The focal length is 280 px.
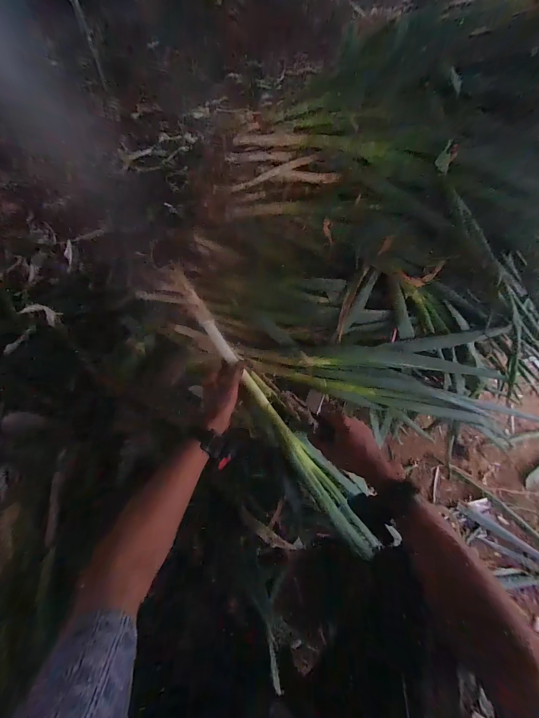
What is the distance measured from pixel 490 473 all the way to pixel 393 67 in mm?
1158

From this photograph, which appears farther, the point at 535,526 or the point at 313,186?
the point at 535,526

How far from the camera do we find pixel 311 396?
69.7cm

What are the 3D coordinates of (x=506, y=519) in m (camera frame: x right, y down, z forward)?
(0.730, 0.495, 0.870)

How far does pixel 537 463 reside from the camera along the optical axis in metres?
0.97

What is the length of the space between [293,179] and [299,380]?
1.767 feet

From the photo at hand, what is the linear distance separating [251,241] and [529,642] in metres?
1.31

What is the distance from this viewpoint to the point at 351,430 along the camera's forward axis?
457mm

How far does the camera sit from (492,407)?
677 mm

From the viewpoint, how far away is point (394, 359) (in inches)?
27.26

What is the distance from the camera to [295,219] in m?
0.78

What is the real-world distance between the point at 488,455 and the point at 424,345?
22.95 inches

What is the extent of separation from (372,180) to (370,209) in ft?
0.20

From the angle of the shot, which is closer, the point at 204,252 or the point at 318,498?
the point at 318,498

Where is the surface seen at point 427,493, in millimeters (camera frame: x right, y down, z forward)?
(514, 437, 921)

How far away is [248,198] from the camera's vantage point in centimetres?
79.9

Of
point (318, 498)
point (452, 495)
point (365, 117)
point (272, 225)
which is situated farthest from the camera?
point (452, 495)

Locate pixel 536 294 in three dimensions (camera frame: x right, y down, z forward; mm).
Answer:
(666, -160, 706)

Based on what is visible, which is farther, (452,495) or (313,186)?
(452,495)

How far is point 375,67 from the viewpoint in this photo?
629 millimetres

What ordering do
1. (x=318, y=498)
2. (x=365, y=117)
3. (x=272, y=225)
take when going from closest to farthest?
(x=318, y=498) < (x=365, y=117) < (x=272, y=225)

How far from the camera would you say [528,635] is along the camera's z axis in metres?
0.75

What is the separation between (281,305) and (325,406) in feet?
0.91
